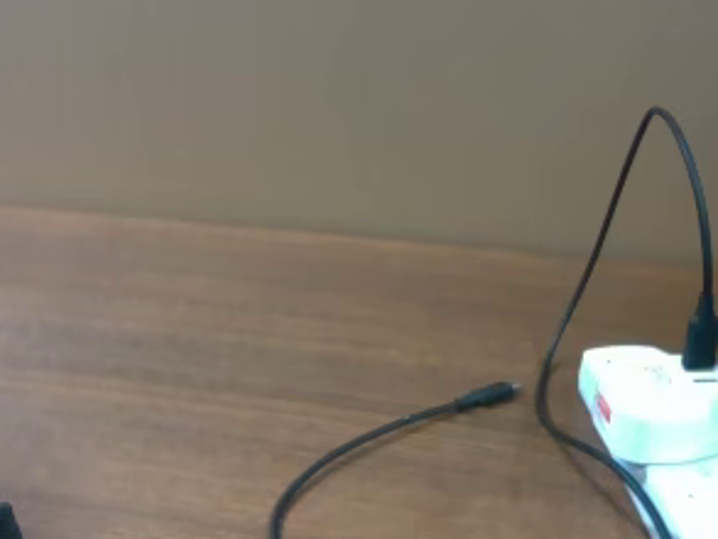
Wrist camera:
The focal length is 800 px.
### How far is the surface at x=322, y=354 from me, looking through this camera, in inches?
19.3 in

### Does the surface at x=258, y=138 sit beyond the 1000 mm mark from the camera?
no

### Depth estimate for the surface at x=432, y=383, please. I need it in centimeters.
46.1 cm

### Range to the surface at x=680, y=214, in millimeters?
600 mm

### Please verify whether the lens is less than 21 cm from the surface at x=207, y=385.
no

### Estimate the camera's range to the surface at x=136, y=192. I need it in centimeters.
68.7 cm

